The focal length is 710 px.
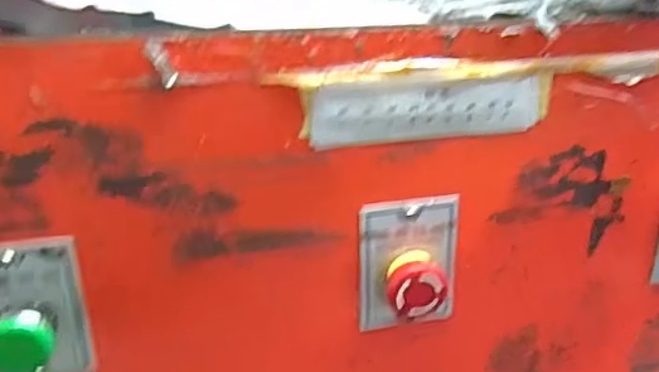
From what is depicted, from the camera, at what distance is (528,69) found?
0.39m

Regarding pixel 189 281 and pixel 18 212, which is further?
pixel 189 281

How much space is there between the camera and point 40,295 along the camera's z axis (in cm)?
41.8

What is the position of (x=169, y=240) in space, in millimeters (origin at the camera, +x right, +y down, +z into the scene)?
(-86, 29, 418)

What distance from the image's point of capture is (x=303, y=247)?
433 mm

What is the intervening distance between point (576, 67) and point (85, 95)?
0.26 m

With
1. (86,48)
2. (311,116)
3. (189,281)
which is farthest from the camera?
(189,281)

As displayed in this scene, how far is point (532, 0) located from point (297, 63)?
0.14m

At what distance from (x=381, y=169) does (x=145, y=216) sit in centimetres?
13.0

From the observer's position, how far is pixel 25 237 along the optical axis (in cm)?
40.2

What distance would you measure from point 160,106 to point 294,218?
99 mm

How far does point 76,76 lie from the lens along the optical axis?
35.8 centimetres

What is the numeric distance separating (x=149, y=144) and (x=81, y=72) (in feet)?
0.16

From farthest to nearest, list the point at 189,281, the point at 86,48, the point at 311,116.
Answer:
the point at 189,281 → the point at 311,116 → the point at 86,48

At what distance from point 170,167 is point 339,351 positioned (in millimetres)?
172

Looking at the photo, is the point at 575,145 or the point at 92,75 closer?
the point at 92,75

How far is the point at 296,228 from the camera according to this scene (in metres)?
0.42

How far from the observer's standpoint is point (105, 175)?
0.39m

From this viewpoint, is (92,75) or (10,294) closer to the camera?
(92,75)

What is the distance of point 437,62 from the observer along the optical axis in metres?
0.38

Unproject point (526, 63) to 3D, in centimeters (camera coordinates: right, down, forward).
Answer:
(11.2, -6.9, 38.8)

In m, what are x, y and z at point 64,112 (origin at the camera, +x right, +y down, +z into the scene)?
(-0.126, -0.037, 0.368)

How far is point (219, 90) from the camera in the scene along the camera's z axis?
37.3 centimetres
